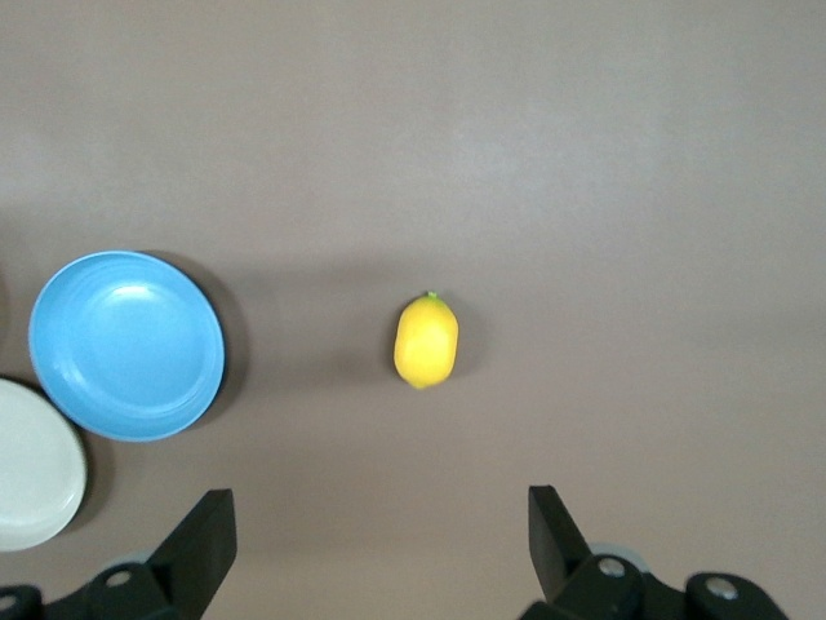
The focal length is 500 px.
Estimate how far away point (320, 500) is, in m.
0.547
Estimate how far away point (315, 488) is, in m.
0.545
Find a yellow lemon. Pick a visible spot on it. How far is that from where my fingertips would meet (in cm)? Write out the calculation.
Where the fingertips would meet: at (383, 494), depth ~ 16.4 cm
Yellow lemon: at (426, 341), depth ~ 44.8 cm
Ahead = object depth - fingertip depth = 44.8 - 16.4 = 28.4 cm
Right of the fingertips ~ 2.0 cm
Down from the fingertips ~ -3.3 cm
Straight-line distance = sqrt(ahead**2 + right**2 + down**2) = sqrt(28.4**2 + 2.0**2 + (-3.3)**2) = 28.7 cm
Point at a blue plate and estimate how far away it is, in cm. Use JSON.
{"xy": [128, 346], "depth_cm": 51.0}
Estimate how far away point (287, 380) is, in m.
0.523
